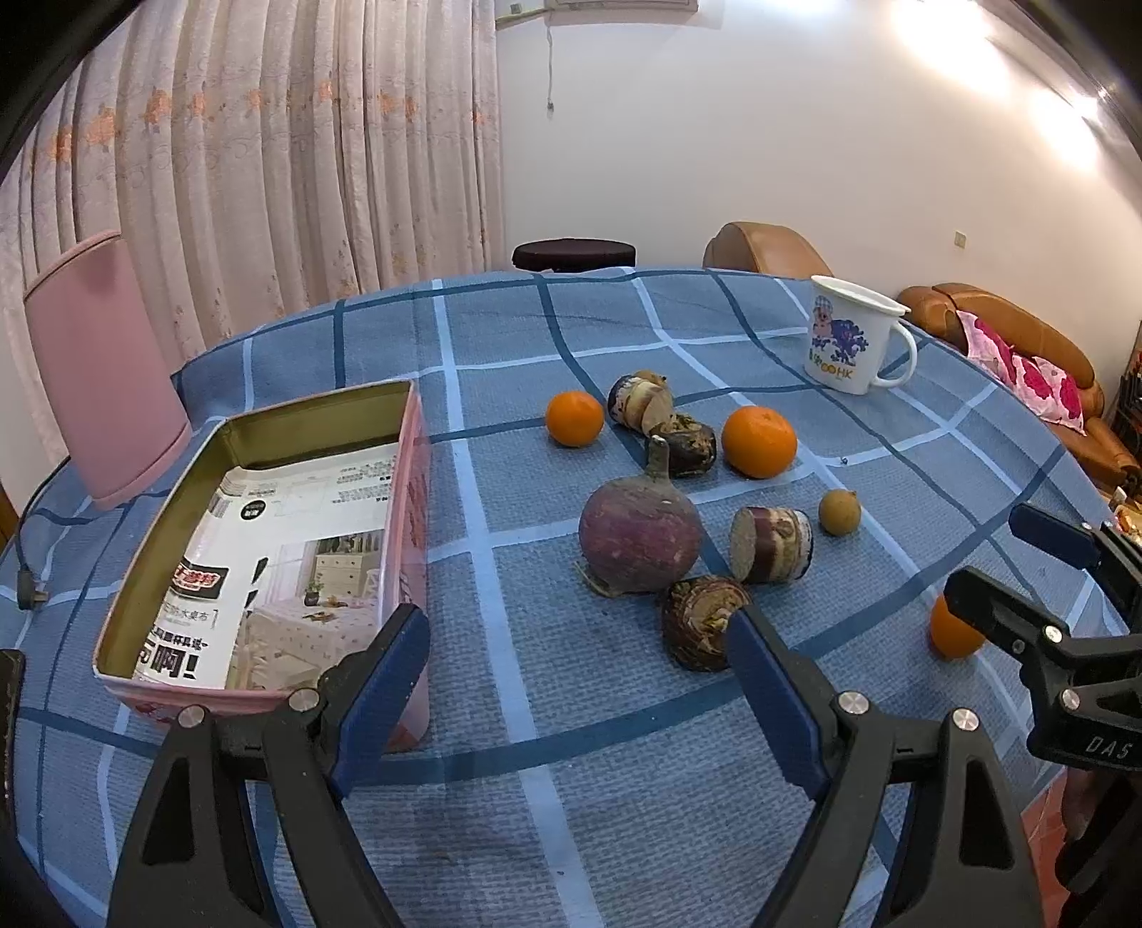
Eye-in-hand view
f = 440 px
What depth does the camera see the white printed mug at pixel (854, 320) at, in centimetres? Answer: Depth: 31.1cm.
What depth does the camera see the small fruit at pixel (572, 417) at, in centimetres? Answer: Depth: 25.8cm.
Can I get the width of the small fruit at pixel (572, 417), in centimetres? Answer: 3.5cm wide.
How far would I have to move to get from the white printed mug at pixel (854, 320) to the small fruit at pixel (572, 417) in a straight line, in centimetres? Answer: The distance is about 27.6cm.
